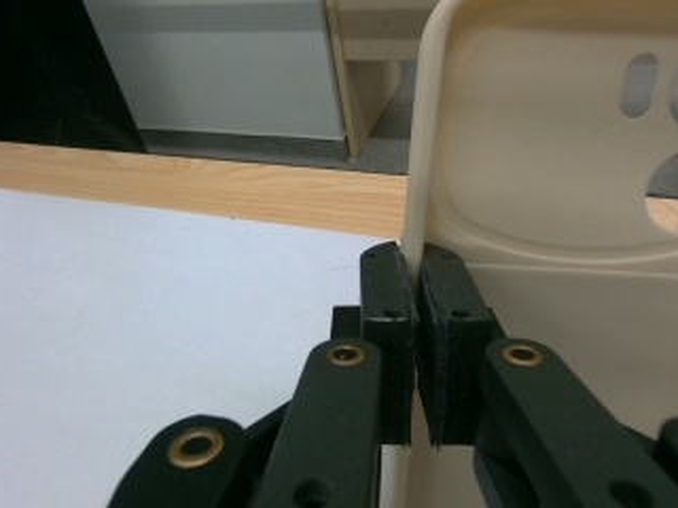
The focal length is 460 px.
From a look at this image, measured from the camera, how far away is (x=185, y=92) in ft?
5.058

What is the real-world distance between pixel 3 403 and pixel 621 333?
274 millimetres

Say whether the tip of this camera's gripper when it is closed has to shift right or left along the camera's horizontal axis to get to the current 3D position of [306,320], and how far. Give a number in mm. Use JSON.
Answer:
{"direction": "left", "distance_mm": 33}

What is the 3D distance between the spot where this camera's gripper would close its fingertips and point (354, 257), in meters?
0.162

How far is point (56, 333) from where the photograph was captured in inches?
10.47

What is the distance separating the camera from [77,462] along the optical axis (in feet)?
0.673

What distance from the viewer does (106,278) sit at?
295 mm

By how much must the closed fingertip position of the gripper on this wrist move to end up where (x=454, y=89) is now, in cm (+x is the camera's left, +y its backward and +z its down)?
(-1.4, -0.5, -4.8)

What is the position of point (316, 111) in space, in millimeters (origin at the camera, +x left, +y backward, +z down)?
(66, -1429, -442)

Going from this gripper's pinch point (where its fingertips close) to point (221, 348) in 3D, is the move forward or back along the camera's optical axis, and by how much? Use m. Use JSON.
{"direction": "forward", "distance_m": 0.127}

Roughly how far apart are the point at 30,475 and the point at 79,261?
0.145m

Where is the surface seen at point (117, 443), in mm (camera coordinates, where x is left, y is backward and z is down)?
(97, -209, 84)

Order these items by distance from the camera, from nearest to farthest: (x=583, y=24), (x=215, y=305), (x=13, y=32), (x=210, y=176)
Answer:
1. (x=583, y=24)
2. (x=215, y=305)
3. (x=210, y=176)
4. (x=13, y=32)

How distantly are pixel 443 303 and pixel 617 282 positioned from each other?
7.5 centimetres

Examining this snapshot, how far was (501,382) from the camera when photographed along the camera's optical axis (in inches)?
2.55

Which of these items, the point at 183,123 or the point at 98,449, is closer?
the point at 98,449

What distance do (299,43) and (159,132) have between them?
688 millimetres

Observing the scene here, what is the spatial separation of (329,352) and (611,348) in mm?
103

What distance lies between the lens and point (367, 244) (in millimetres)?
280

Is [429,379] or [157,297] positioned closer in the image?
[429,379]

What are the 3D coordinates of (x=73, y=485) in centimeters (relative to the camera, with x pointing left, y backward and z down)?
(11.0, -19.8, 9.7)

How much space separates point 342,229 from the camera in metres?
0.324

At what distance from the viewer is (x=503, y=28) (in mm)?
108

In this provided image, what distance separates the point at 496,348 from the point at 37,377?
0.253m

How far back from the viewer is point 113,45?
1.515m

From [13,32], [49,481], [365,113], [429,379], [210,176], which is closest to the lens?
[429,379]

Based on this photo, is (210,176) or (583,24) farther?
(210,176)
